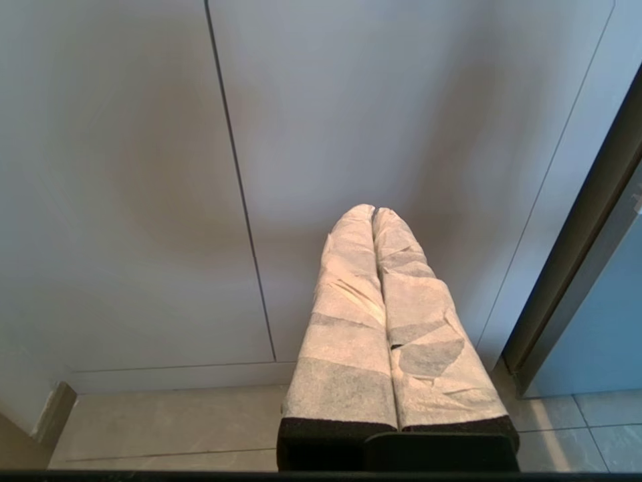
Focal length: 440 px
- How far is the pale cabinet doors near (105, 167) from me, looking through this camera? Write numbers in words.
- twenty-three inches
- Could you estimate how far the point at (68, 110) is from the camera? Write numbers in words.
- twenty-one inches
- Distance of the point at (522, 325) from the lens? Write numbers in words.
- thirty-seven inches
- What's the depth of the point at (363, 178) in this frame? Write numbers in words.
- twenty-five inches
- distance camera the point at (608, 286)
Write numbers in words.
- twenty-eight inches
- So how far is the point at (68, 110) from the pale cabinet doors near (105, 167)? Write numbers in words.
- three inches
